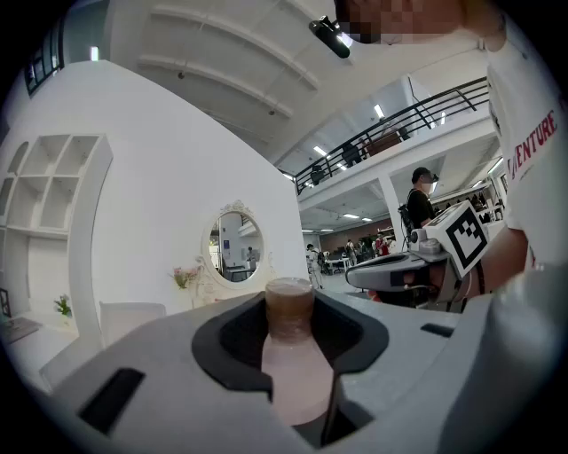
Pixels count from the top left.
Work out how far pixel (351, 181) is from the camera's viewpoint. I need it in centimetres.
I'd say 287.5 cm.

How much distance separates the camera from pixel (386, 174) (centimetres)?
Approximately 224.8 cm.

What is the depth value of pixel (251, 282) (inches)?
I'd estimate 40.9 in.

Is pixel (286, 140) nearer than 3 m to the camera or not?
nope

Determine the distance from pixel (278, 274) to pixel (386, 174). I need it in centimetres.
About 281.3 cm, straight-line.

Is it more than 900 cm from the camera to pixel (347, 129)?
nope

